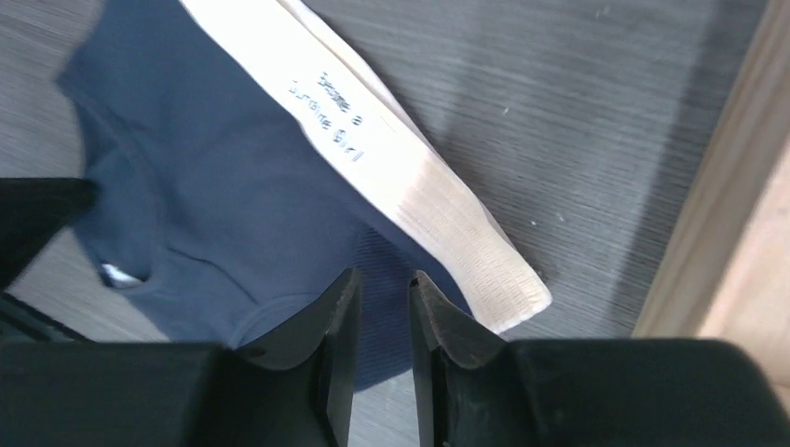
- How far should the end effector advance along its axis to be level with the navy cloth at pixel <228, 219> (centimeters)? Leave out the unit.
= 7.2
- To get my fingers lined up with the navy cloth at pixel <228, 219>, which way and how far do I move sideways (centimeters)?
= left: 9.0
